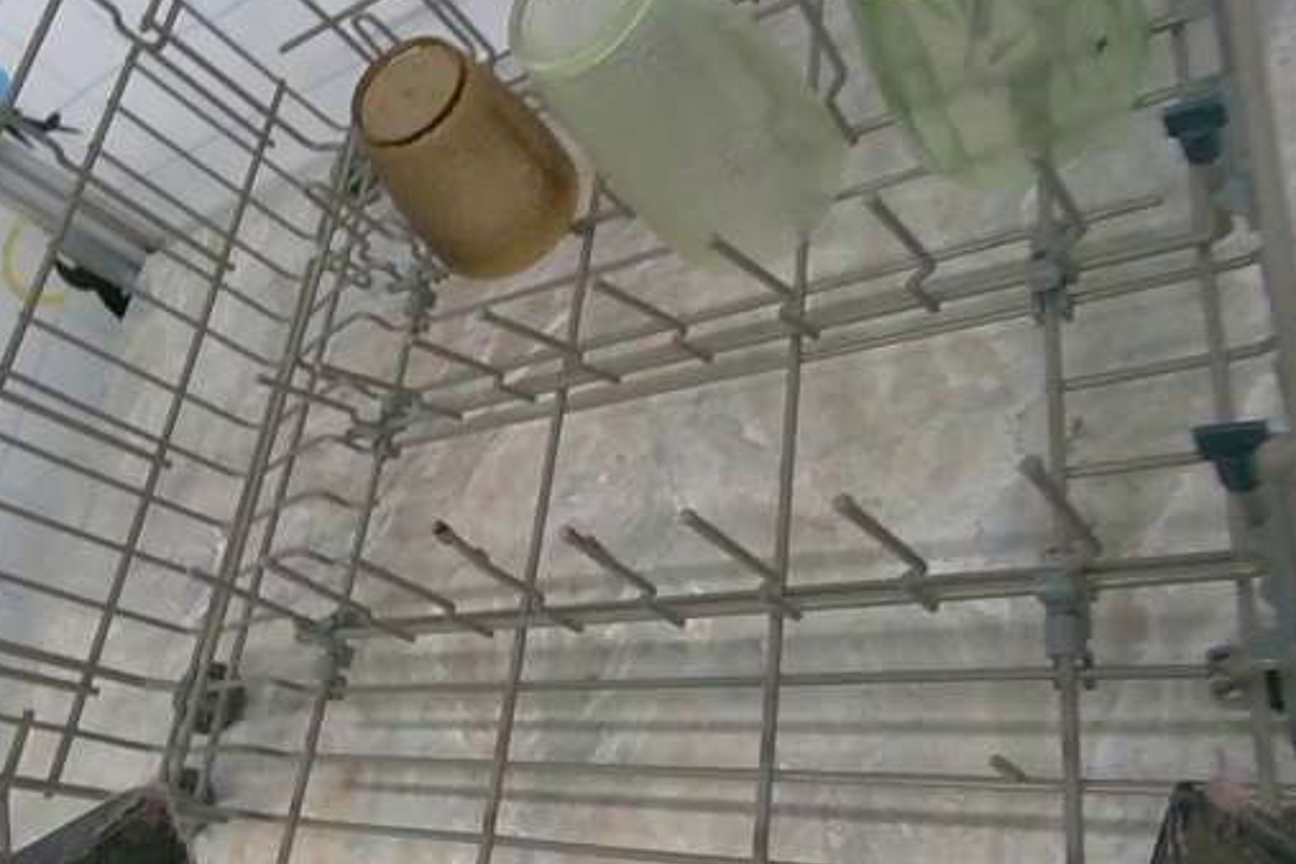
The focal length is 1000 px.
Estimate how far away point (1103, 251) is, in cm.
32.2
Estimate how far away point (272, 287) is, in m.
0.686
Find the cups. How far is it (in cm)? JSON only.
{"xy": [463, 157], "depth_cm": 37.6}
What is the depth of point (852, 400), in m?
0.380
